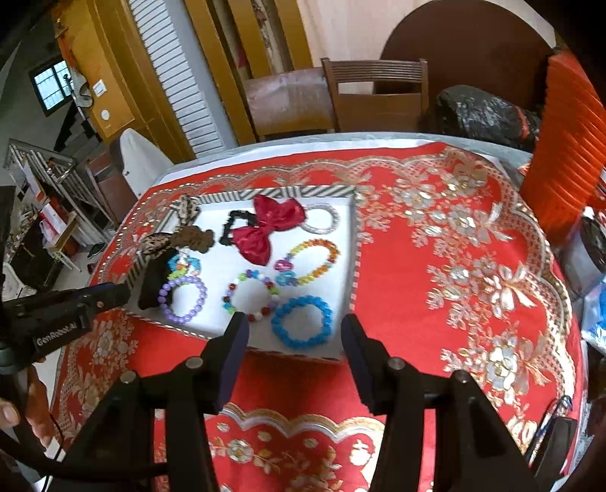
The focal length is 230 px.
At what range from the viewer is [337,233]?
0.300 meters

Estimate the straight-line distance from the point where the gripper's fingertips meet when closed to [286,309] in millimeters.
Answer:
120

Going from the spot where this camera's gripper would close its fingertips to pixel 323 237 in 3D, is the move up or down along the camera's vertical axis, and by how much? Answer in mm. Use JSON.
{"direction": "up", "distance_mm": 64}

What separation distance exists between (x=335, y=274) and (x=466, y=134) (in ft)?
2.099

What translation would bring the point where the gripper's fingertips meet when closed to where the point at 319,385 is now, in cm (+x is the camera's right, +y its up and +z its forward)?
(2.4, -8.4, 6.8)

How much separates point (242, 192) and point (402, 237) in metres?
0.245

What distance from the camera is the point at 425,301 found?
0.723 feet

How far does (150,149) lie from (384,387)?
3.627 feet

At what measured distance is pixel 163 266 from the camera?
311mm

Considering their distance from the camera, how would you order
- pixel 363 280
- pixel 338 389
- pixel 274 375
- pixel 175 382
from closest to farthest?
1. pixel 175 382
2. pixel 338 389
3. pixel 274 375
4. pixel 363 280

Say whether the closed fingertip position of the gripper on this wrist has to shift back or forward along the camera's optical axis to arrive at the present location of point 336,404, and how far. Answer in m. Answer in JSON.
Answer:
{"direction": "forward", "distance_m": 0.053}

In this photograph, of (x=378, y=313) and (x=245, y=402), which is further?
(x=378, y=313)

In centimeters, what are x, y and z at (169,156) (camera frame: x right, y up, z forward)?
(-64.5, 53.5, 101.0)

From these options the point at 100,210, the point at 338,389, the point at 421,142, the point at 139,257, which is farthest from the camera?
the point at 100,210

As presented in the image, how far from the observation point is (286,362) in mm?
217

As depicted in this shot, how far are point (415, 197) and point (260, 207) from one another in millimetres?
237

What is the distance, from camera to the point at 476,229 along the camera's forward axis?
255mm

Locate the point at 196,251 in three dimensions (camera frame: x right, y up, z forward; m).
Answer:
(-0.150, 0.012, 0.341)

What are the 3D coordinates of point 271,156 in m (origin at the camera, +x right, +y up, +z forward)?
(-0.046, 0.225, 0.477)

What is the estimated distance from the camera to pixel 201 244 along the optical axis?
33.3cm

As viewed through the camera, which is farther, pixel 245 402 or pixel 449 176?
pixel 449 176

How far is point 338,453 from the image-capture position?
0.151m

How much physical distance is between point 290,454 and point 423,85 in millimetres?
1026

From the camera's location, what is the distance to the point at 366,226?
0.301 metres

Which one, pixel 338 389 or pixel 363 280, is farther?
pixel 363 280

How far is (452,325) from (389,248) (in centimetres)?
12.3

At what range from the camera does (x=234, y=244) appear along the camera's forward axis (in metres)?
0.327
